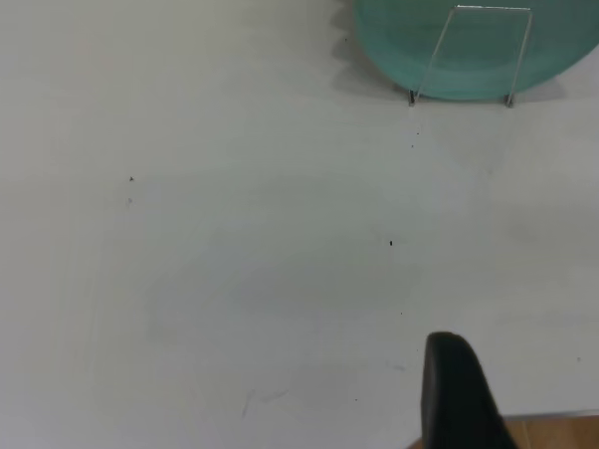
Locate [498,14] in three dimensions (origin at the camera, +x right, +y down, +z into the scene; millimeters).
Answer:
(168, -178, 520)

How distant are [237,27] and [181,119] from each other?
0.115 meters

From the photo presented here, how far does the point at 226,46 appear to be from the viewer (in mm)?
569

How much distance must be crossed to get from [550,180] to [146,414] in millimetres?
358

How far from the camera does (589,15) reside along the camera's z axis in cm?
50.4

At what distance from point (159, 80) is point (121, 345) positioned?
0.799ft

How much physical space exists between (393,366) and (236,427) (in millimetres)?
116

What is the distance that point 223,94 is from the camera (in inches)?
21.39

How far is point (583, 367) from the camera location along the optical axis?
0.398 feet

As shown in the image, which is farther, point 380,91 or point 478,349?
point 380,91

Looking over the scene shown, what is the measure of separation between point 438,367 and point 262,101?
1.488ft

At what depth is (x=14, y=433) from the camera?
16.20 inches

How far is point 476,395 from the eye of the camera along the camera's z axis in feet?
0.326

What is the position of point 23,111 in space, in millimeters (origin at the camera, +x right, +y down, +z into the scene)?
(-238, -98, 538)

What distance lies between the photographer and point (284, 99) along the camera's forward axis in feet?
1.771

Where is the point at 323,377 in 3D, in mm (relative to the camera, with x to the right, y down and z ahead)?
(17, 107, 424)

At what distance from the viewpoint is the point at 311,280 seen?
45.9 cm

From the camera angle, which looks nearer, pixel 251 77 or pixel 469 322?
pixel 469 322

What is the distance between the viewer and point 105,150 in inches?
20.36

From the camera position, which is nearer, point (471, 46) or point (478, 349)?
point (478, 349)

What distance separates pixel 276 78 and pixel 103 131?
156mm
